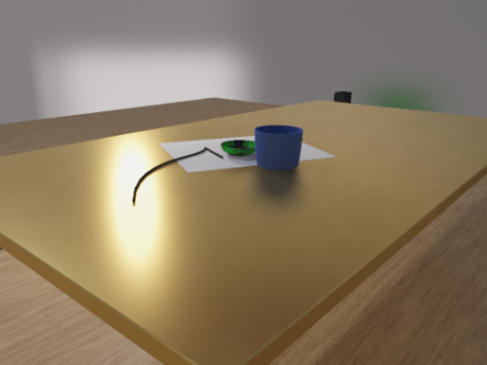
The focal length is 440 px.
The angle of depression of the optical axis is 18 deg.
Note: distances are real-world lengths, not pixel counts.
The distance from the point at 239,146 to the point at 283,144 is 226 mm.
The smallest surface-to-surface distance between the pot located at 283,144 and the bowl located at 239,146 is 25 mm.
